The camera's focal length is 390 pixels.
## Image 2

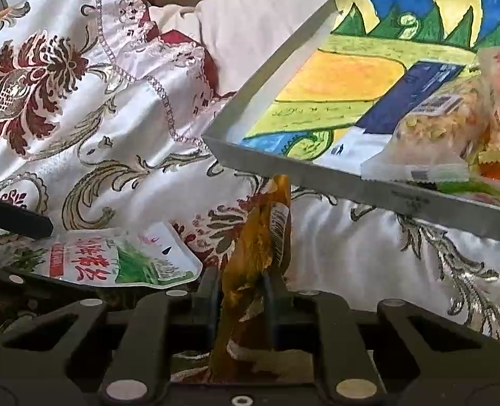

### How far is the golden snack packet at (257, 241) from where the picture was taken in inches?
5.5 inches.

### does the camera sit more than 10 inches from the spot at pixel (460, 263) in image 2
Nope.

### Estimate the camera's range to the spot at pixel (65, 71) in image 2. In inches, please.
16.8 inches.

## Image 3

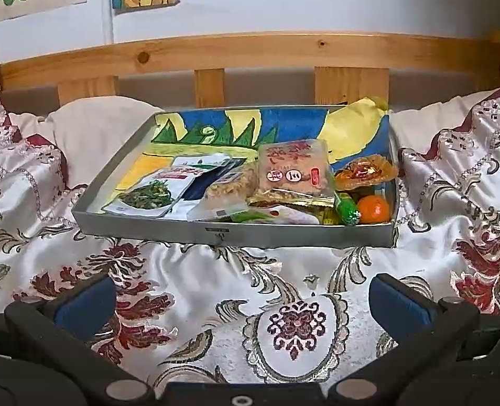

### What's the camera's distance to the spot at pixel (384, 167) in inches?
15.0 inches.

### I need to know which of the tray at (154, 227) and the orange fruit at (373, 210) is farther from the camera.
The tray.

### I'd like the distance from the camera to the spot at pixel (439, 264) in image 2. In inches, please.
7.5 inches.

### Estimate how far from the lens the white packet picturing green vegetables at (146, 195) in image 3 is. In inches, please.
17.2 inches.

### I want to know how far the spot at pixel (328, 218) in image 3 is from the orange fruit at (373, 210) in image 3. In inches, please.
1.7 inches.

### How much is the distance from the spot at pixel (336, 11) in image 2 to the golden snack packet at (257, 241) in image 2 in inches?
14.6 inches.

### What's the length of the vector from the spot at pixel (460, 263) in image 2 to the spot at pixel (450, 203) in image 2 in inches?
1.3 inches.

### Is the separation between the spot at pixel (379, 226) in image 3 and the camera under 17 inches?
Yep.

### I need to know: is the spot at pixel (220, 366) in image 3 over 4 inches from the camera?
Yep.

